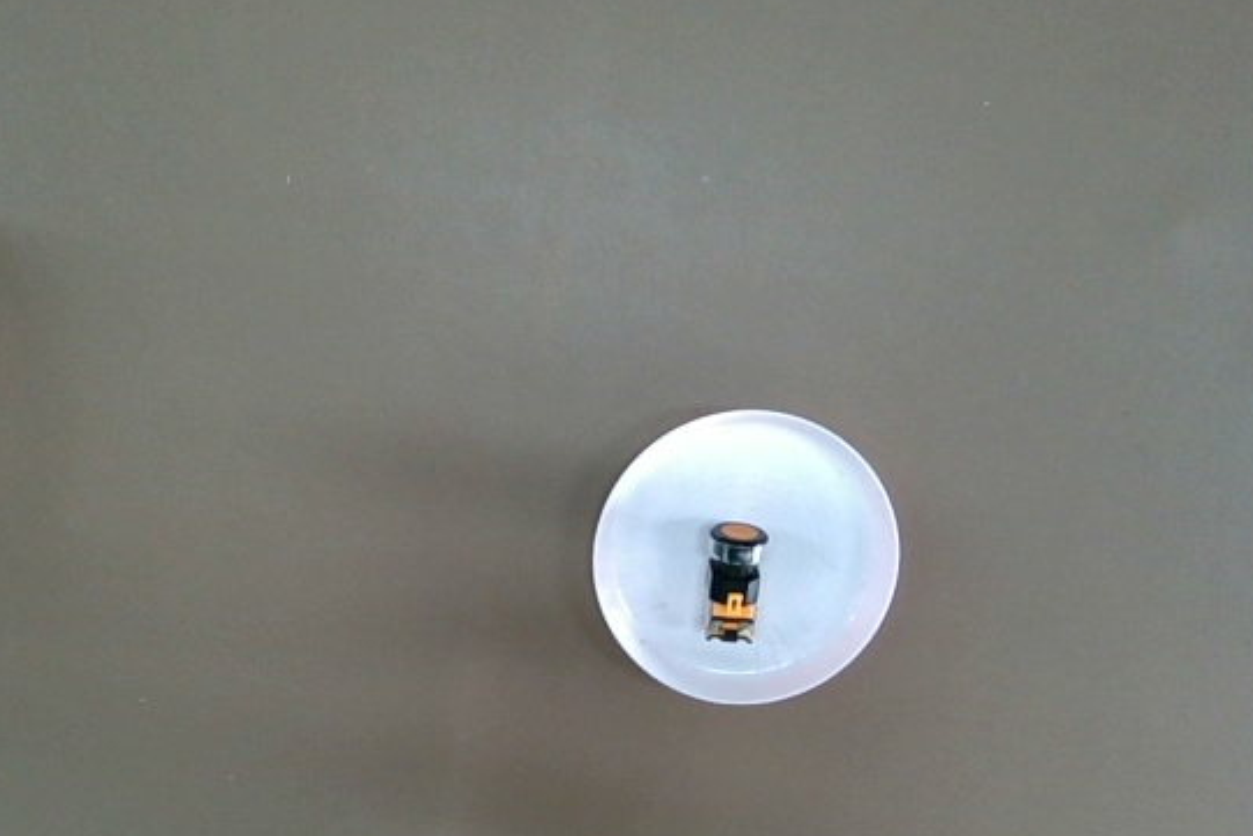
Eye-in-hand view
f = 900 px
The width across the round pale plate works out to 7.2 inches.
